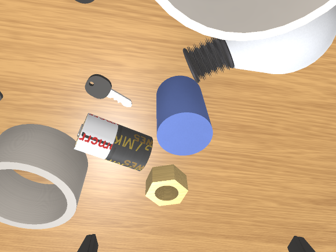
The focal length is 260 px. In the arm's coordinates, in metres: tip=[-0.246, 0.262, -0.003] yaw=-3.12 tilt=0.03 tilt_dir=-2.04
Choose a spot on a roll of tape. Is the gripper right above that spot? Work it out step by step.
Roll of tape: pixel (24, 193)
Spot straight below the gripper: (180, 140)
Error right in the image ≈ -0.154 m
Error up in the image ≈ -0.103 m
Image right, in the arm's axes = (cos(yaw), sin(yaw)) = (cos(-3.12), sin(-3.12)) = (-1.000, -0.022)
Image up, in the arm's axes = (-sin(yaw), cos(yaw)) = (0.022, -1.000)
Move = error right × image right + error up × image up = -0.154 × (-1.000, -0.022) + (-0.103) × (0.022, -1.000) = (0.152, 0.106) m
Target = tip + move = (-0.246, 0.262) + (0.152, 0.106) = (-0.094, 0.368) m
Distance to move = √(0.152² + 0.106²) = 0.185 m
Lined up (within 0.02 m)? 0.185 ≥ 0.02, so no
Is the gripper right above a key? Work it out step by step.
Key: pixel (104, 90)
Spot straight below the gripper: (180, 140)
Error right in the image ≈ -0.060 m
Error up in the image ≈ 0.012 m
Image right, in the arm's axes = (cos(yaw), sin(yaw)) = (cos(-3.12), sin(-3.12)) = (-1.000, -0.022)
Image up, in the arm's axes = (-sin(yaw), cos(yaw)) = (0.022, -1.000)
Move = error right × image right + error up × image up = -0.060 × (-1.000, -0.022) + 0.012 × (0.022, -1.000) = (0.060, -0.011) m
Target = tip + move = (-0.246, 0.262) + (0.060, -0.011) = (-0.186, 0.251) m
Distance to move = √(0.060² + (-0.011)²) = 0.061 m
Lined up (within 0.02 m)? 0.061 ≥ 0.02, so no
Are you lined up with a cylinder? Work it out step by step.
Cylinder: pixel (182, 117)
Spot straight below the gripper: (180, 140)
Error right in the image ≈ -0.001 m
Error up in the image ≈ 0.019 m
Image right, in the arm's axes = (cos(yaw), sin(yaw)) = (cos(-3.12), sin(-3.12)) = (-1.000, -0.022)
Image up, in the arm's axes = (-sin(yaw), cos(yaw)) = (0.022, -1.000)
Move = error right × image right + error up × image up = -0.001 × (-1.000, -0.022) + 0.019 × (0.022, -1.000) = (0.001, -0.019) m
Target = tip + move = (-0.246, 0.262) + (0.001, -0.019) = (-0.245, 0.243) m
Distance to move = √(0.001² + (-0.019)²) = 0.019 m
Lined up (within 0.02 m)? 0.019 < 0.02, so yes
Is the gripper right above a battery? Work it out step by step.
Battery: pixel (114, 142)
Spot straight below the gripper: (180, 140)
Error right in the image ≈ -0.052 m
Error up in the image ≈ -0.023 m
Image right, in the arm's axes = (cos(yaw), sin(yaw)) = (cos(-3.12), sin(-3.12)) = (-1.000, -0.022)
Image up, in the arm's axes = (-sin(yaw), cos(yaw)) = (0.022, -1.000)
Move = error right × image right + error up × image up = -0.052 × (-1.000, -0.022) + (-0.023) × (0.022, -1.000) = (0.051, 0.024) m
Target = tip + move = (-0.246, 0.262) + (0.051, 0.024) = (-0.195, 0.286) m
Distance to move = √(0.051² + 0.024²) = 0.056 m
Lined up (within 0.02 m)? 0.056 ≥ 0.02, so no
